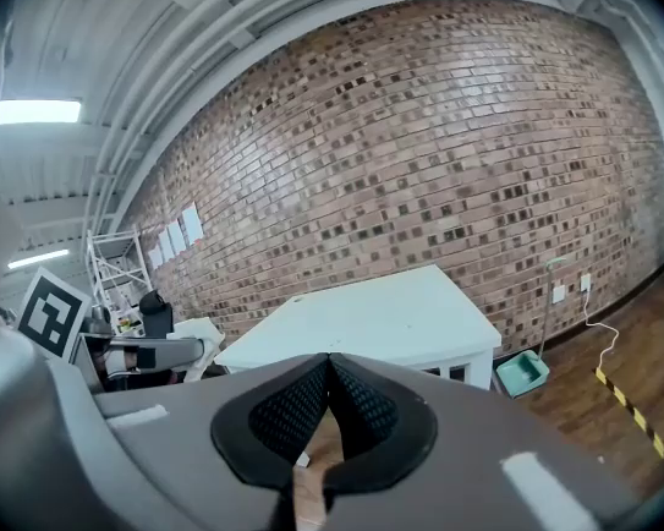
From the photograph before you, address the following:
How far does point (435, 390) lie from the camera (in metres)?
0.060

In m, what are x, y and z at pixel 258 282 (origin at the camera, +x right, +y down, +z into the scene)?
(-0.483, 0.109, 1.161)

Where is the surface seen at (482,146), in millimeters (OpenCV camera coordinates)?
(708, -558, 632)

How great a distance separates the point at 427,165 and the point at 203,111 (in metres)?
1.675

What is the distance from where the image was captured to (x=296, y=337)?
556 millimetres

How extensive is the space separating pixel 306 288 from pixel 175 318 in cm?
182.3

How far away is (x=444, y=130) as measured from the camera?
0.671 meters

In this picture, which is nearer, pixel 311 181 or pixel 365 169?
pixel 365 169

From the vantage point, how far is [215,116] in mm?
1002

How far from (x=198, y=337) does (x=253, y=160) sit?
1.135 meters

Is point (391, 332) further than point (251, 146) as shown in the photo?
No

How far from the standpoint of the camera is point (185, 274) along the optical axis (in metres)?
1.431

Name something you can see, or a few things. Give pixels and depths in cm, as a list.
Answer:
- table [374, 321]: 50.3 cm

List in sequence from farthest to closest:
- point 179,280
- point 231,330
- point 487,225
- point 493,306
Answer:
point 179,280 > point 231,330 > point 493,306 > point 487,225

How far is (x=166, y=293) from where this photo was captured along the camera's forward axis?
1.639 meters

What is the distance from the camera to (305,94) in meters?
0.810

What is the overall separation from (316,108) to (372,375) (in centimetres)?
116.9

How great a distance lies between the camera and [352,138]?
0.805 meters
